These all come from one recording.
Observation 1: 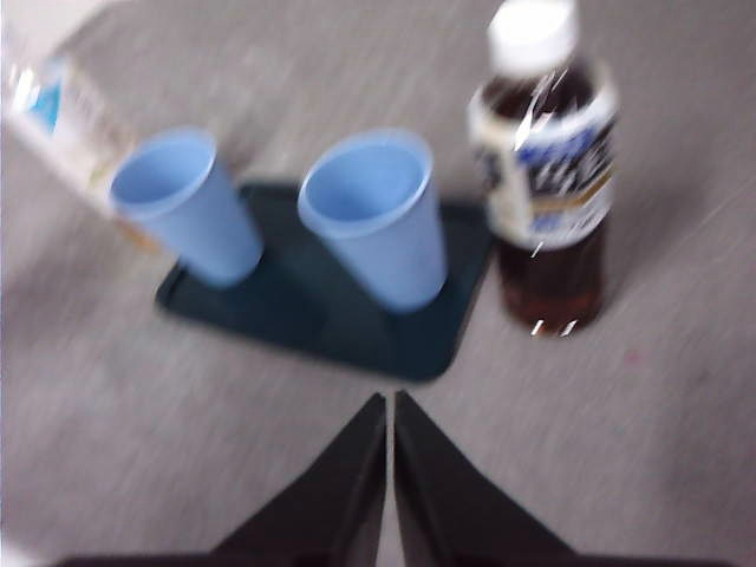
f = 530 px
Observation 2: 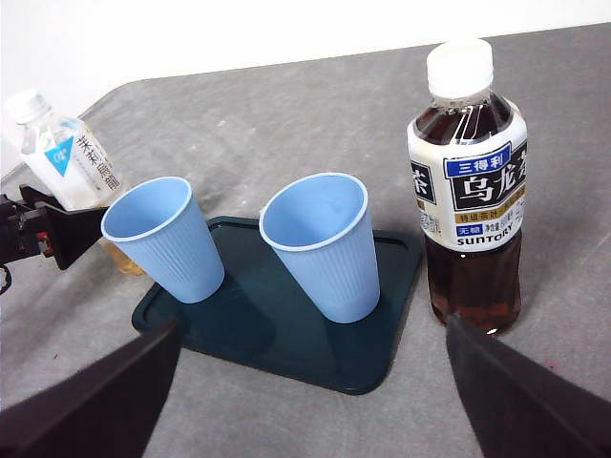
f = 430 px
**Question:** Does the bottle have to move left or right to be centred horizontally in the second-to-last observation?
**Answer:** left

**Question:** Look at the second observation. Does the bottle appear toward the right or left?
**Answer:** right

